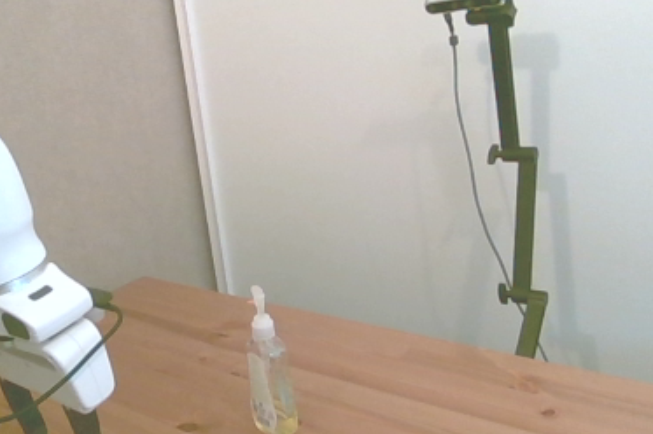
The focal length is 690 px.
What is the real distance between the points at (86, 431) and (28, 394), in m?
0.097
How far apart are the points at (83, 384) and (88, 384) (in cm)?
0.5
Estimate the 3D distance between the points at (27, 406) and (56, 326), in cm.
18.2
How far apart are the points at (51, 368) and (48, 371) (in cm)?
1.0
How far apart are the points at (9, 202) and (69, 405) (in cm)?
19.7
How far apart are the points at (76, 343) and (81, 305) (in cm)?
3.3
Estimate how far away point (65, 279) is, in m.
0.629
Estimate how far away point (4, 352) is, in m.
0.667
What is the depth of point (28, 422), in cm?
72.2
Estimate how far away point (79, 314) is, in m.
0.605
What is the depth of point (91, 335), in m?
0.610
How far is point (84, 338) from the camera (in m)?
0.604
